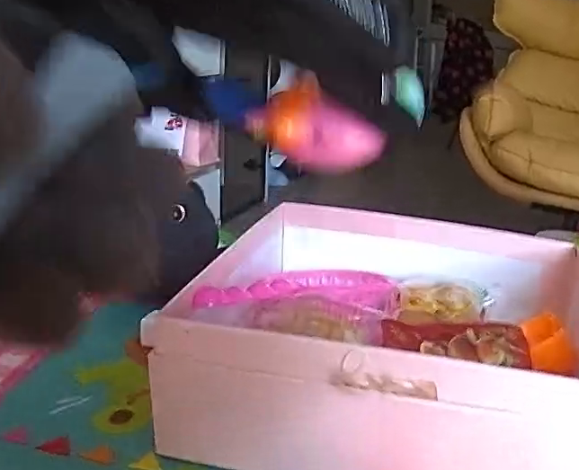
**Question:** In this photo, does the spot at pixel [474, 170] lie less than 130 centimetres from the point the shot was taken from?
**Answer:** No

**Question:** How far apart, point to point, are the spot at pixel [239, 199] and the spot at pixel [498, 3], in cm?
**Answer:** 119.3 centimetres

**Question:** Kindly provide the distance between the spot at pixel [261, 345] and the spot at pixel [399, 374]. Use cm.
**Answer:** 5.4 centimetres

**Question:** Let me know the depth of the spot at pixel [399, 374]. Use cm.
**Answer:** 24.7 centimetres

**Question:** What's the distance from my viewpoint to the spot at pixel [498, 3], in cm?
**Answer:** 221.1 centimetres

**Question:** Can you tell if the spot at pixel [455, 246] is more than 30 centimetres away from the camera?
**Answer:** Yes

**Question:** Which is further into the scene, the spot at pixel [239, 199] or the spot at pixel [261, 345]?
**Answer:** The spot at pixel [239, 199]

